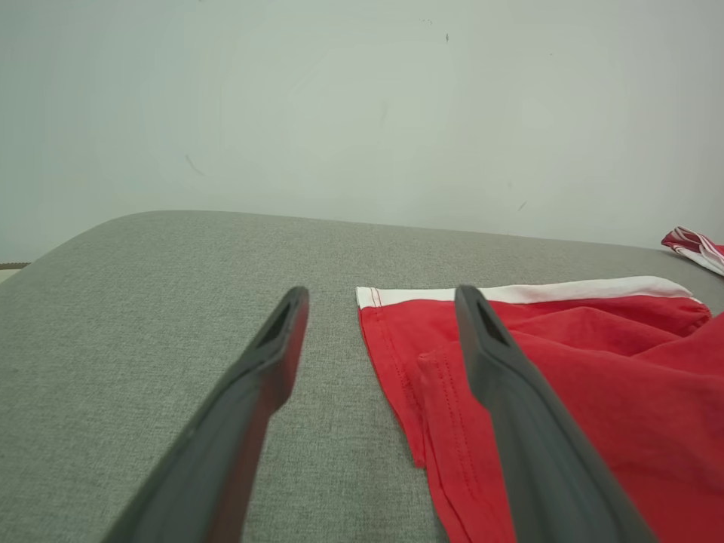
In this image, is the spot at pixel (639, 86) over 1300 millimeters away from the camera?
no
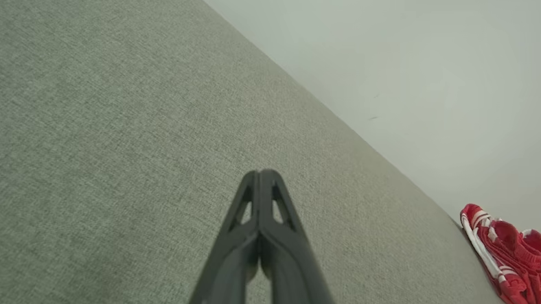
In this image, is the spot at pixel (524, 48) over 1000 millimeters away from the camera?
no
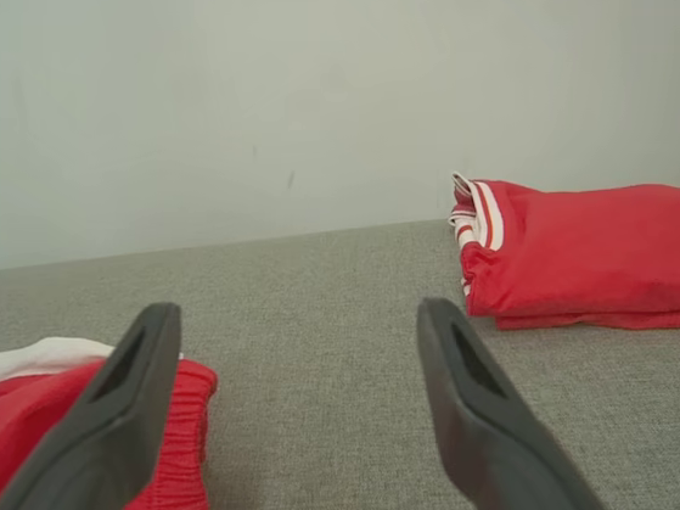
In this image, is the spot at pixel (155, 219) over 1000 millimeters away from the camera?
no
